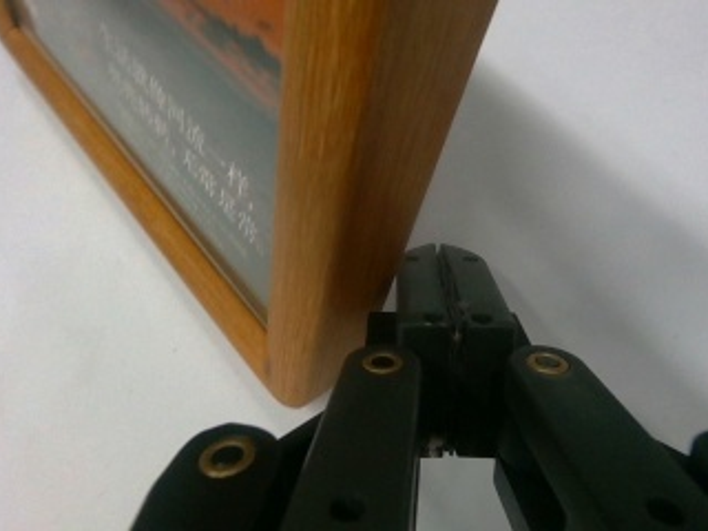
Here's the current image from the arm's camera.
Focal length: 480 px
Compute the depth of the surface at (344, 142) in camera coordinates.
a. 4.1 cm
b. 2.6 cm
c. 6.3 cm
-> c
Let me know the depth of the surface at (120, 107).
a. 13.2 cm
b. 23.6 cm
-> a
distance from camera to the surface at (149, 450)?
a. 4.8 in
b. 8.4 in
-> a
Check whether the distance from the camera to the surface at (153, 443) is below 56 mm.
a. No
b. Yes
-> a
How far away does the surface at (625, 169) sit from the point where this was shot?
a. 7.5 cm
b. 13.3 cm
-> b
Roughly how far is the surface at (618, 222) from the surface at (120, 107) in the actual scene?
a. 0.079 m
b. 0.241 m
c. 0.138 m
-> c
